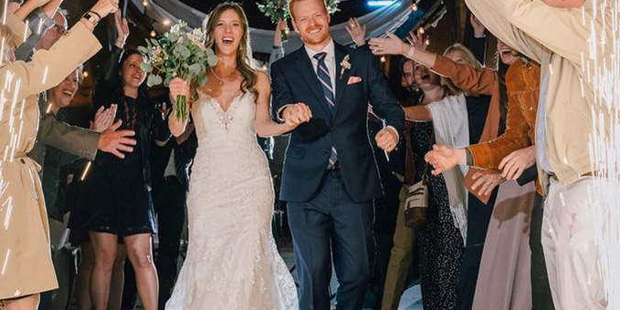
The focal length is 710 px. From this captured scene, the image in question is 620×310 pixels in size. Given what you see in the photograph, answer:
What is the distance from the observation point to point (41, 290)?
8.37 feet

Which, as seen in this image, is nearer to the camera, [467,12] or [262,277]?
[262,277]

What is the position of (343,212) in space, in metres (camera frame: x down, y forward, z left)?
(0.29, 3.53, -0.17)

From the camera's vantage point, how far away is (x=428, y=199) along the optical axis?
453cm

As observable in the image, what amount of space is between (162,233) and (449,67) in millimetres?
2243

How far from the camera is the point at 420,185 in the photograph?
4.46m

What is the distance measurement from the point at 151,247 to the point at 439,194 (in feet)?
5.96

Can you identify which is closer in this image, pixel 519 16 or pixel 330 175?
pixel 519 16

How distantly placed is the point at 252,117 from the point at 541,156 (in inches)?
59.4

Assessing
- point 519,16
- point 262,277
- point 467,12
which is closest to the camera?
point 519,16

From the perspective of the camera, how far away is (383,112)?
11.8ft

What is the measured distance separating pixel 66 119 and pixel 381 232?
2497mm

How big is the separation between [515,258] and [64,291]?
3.57m

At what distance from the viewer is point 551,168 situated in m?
2.42

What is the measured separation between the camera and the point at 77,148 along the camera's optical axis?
3461 mm

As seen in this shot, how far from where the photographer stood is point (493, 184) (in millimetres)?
3076

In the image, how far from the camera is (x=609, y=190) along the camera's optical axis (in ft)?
7.25

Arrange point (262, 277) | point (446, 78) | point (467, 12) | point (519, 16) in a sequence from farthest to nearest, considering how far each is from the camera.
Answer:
point (467, 12)
point (446, 78)
point (262, 277)
point (519, 16)

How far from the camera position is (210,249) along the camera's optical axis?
3.32 m

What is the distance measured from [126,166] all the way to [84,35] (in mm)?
1829

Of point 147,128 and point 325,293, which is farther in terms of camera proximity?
point 147,128

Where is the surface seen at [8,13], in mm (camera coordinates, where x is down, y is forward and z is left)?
(-602, 2937, 1278)

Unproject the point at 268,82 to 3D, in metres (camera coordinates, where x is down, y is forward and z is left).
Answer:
(-0.38, 3.67, 0.21)
